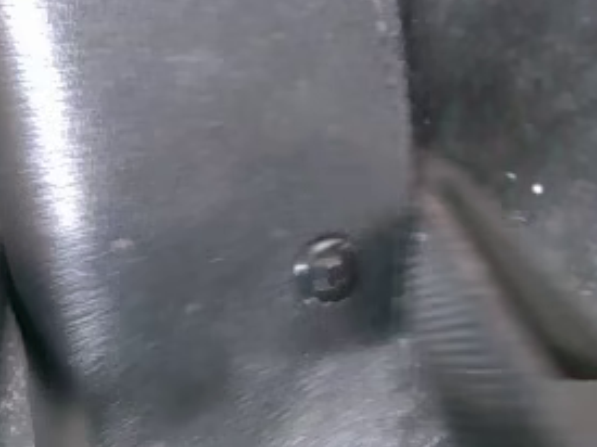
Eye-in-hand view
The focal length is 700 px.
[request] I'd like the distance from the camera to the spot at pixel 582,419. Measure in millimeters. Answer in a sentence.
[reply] Seen from the camera, the spot at pixel 582,419 lies at a depth of 83 millimeters.
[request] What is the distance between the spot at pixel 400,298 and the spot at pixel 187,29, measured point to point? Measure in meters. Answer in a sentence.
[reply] The estimated distance from the spot at pixel 187,29 to the spot at pixel 400,298 is 0.052 meters.
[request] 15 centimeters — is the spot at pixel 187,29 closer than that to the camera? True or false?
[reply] true
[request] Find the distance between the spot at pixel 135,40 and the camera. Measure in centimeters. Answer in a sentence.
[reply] From where the picture was taken, the spot at pixel 135,40 is about 8.4 centimeters away.
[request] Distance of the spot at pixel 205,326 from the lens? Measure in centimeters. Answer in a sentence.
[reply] The spot at pixel 205,326 has a depth from the camera of 9.9 centimeters.
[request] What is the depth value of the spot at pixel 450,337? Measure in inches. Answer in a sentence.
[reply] The spot at pixel 450,337 is at a depth of 4.1 inches.
